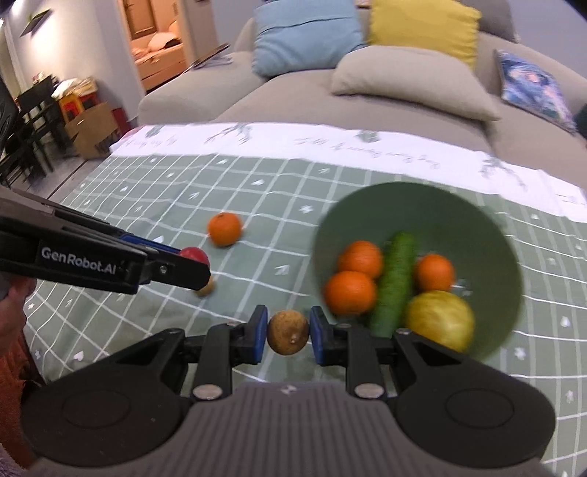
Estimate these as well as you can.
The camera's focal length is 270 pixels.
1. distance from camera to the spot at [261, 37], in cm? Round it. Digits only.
86
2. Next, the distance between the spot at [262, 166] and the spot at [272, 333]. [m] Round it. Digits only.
0.37
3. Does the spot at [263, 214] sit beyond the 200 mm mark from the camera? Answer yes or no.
yes
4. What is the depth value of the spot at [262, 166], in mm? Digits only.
459
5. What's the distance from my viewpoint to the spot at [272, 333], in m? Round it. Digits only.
0.14
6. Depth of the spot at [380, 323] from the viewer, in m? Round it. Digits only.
0.22
